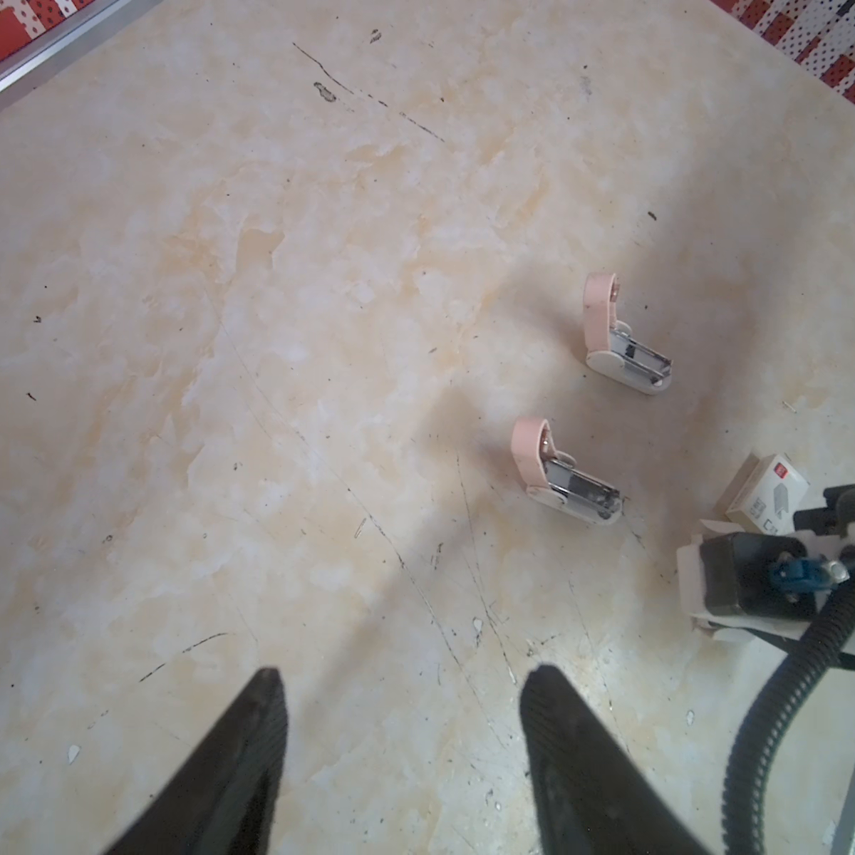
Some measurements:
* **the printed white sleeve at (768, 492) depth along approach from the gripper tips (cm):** 21
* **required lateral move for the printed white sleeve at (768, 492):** right
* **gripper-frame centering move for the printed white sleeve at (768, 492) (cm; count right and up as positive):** (25, -10)
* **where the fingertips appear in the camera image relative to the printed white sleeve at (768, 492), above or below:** below
